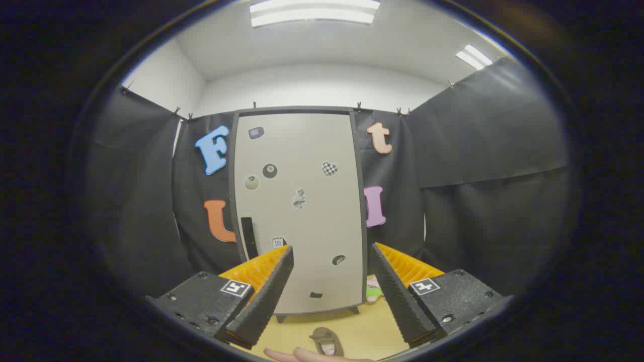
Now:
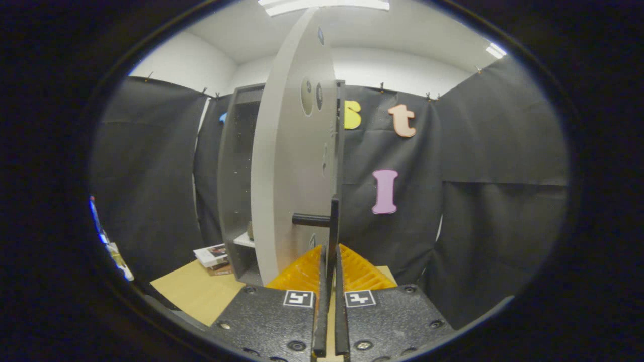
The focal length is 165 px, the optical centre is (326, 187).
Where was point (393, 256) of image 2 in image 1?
hidden
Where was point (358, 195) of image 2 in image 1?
hidden
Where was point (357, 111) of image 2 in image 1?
hidden
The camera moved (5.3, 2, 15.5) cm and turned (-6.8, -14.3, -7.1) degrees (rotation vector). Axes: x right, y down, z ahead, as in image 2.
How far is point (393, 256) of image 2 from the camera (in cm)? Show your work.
In image 1: hidden, so can't triangulate
Depth ≈ 106.1 cm
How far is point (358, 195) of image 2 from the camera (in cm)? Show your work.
In image 1: hidden, so can't triangulate
Depth ≈ 105.1 cm
